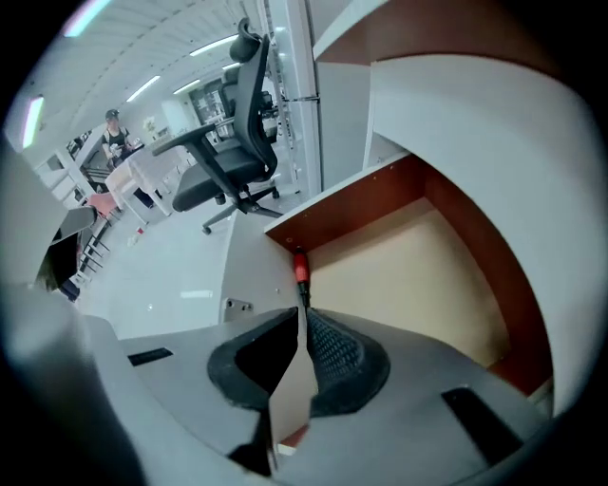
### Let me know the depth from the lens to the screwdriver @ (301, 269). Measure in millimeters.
259 mm or so.

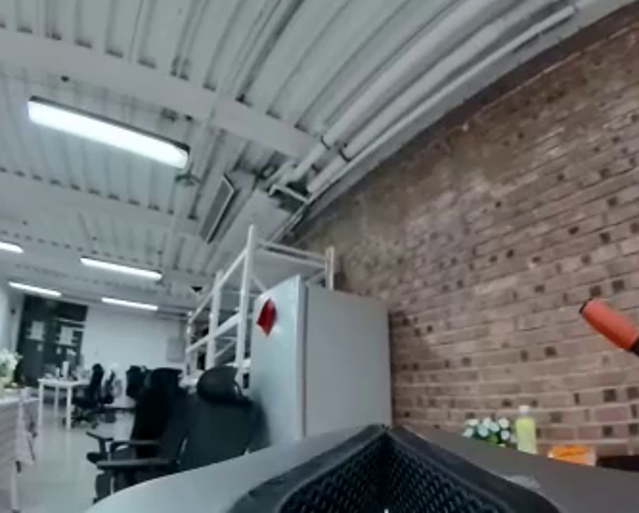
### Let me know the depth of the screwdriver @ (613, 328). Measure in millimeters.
163 mm or so.

